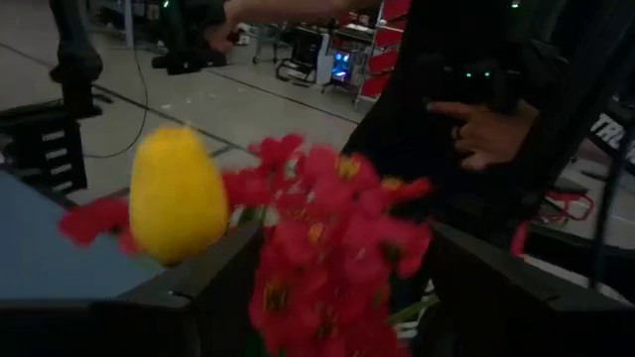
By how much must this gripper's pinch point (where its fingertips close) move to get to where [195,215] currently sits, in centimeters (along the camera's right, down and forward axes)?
(-5.5, -0.7, 0.8)

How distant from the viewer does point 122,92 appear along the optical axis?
3267mm

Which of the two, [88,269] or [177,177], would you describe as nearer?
[177,177]

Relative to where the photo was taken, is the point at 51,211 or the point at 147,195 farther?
the point at 51,211

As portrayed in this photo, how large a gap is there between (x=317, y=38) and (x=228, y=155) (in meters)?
2.67

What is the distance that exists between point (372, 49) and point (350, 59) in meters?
0.32

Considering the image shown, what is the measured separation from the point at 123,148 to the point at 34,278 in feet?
7.62

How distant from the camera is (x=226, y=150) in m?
2.70

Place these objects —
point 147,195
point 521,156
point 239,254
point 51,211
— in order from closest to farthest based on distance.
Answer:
point 239,254 < point 147,195 < point 521,156 < point 51,211

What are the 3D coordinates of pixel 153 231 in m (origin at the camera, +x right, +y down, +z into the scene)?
(-0.060, 0.018, 0.114)

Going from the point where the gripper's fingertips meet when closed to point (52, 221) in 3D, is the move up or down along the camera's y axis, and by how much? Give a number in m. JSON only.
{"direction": "down", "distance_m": 0.041}

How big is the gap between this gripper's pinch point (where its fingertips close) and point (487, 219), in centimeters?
15.0

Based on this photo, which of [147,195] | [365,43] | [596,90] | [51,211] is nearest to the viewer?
[147,195]

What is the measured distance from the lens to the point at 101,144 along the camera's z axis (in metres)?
2.39

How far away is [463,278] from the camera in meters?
0.08

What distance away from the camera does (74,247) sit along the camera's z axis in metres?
0.46

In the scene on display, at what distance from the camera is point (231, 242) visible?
85mm

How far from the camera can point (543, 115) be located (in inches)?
7.84

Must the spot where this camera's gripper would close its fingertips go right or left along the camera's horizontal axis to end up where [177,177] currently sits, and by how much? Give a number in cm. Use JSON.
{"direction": "left", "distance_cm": 6.1}

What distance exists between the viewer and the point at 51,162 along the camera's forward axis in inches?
30.01

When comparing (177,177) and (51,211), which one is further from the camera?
(51,211)

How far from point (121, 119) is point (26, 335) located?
3.32 m

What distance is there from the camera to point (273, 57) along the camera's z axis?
5.13m

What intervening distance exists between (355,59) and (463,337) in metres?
4.59

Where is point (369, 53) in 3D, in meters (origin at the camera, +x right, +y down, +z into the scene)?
(0.662, -1.714, 4.243)

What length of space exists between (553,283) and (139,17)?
6173mm

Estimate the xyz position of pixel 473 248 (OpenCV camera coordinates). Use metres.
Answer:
(0.040, 0.017, 0.083)
